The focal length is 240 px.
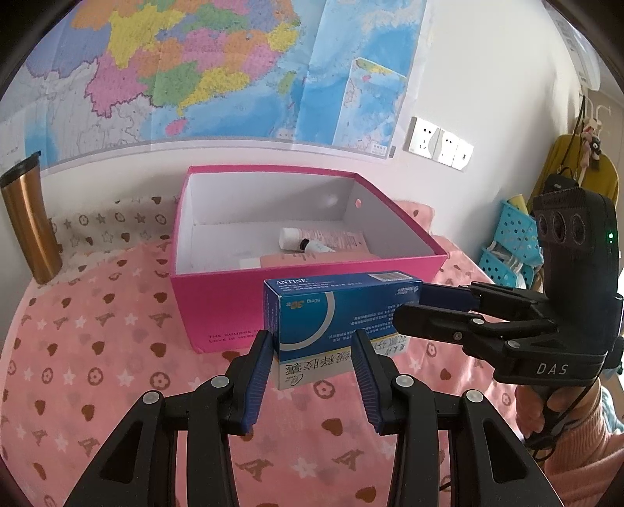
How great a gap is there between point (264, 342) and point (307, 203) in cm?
34.9

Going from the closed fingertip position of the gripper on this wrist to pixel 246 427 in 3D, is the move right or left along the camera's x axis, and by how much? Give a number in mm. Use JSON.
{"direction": "left", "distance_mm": 22}

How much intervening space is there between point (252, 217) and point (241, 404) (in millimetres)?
364

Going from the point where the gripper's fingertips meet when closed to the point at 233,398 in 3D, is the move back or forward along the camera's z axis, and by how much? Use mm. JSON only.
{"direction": "back", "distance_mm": 59}

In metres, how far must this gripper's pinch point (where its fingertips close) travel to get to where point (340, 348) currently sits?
0.018

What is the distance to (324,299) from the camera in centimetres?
11.9

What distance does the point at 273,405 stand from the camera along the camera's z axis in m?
0.191

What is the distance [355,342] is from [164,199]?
37.1 cm

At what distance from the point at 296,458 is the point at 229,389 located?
14.0 cm

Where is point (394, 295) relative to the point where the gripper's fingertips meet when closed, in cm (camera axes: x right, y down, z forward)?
(5.1, -2.1, 1.3)

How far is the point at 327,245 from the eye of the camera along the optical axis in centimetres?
36.0

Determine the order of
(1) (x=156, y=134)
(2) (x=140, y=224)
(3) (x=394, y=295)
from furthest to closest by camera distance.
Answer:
(2) (x=140, y=224) → (1) (x=156, y=134) → (3) (x=394, y=295)

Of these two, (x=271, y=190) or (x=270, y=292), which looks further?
(x=271, y=190)

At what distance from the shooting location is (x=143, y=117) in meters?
0.241

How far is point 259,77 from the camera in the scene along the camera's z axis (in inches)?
10.69

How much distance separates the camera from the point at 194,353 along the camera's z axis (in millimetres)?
210

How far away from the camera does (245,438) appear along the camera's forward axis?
6.33 inches

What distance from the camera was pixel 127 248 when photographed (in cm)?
30.3

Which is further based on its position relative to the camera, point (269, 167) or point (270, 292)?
point (269, 167)

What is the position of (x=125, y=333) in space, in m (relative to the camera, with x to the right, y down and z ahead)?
(-0.206, 0.064, 0.199)

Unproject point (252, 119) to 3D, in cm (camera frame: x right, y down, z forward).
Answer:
(-9.7, -24.8, 31.7)

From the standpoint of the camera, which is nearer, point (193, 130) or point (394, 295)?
point (394, 295)

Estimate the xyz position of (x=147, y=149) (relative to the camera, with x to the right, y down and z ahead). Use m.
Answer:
(-0.266, -0.199, 0.278)

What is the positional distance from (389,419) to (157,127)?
431 mm

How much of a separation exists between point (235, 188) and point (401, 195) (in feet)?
1.241

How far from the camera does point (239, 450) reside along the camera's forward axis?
151mm

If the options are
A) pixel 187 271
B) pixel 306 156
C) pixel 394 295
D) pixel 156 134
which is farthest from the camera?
pixel 306 156
